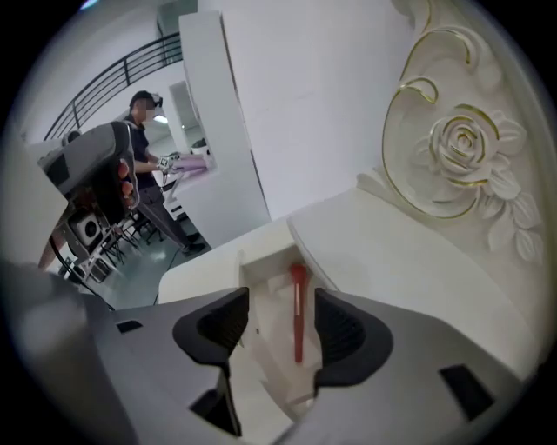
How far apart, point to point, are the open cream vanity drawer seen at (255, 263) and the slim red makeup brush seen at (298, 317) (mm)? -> 84 mm.
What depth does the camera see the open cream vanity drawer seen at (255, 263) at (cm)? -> 15.8 cm.
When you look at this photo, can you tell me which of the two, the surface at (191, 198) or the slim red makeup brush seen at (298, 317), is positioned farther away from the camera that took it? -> The surface at (191, 198).
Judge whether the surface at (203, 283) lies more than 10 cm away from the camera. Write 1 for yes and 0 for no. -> 1
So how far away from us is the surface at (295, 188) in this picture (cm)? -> 52.6 cm.
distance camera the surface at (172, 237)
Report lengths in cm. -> 121.9 cm.
